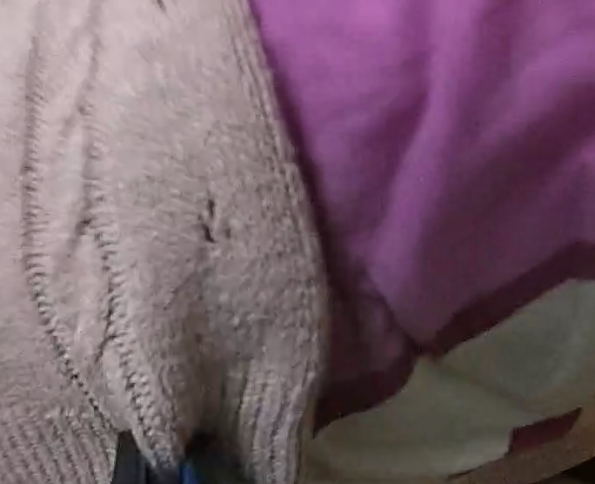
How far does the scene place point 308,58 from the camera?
0.343ft

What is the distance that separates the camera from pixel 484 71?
0.094 m

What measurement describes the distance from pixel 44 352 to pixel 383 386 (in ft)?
0.254

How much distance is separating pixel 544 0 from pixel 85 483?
14.8cm

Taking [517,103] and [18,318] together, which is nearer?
[517,103]

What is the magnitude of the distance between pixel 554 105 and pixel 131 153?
0.088m

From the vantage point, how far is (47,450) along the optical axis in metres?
0.112

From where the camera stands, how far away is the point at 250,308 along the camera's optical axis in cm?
10.0

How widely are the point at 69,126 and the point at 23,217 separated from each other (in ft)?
0.085

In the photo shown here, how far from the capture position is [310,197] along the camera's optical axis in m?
0.105

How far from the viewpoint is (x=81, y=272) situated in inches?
4.30

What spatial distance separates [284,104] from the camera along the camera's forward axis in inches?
4.15

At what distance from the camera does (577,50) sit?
0.089 metres

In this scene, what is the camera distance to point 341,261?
10.8 cm

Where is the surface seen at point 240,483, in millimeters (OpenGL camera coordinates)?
(-9, -46, -94)

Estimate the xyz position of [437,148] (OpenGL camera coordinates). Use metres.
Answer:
(0.027, 0.018, -0.098)

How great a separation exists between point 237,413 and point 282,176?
0.047 meters

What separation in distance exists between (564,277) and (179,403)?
8.5cm

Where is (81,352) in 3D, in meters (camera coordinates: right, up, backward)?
(-0.046, -0.024, -0.107)
